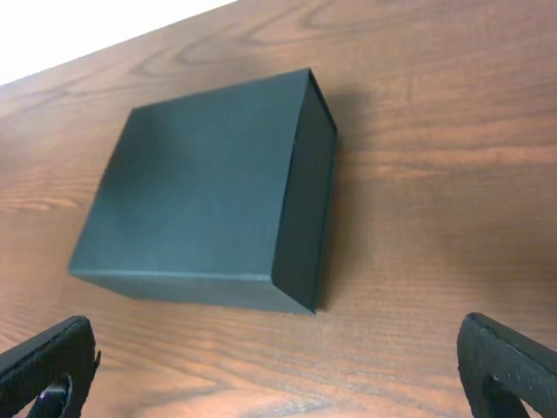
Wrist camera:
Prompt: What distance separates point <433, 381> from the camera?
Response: 24.4 centimeters

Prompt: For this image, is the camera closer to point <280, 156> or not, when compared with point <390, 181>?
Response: yes

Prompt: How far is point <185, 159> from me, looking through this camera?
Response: 31.1 centimeters

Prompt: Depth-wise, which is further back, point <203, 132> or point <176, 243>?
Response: point <203, 132>

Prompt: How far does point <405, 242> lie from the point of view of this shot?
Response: 29.4 centimeters

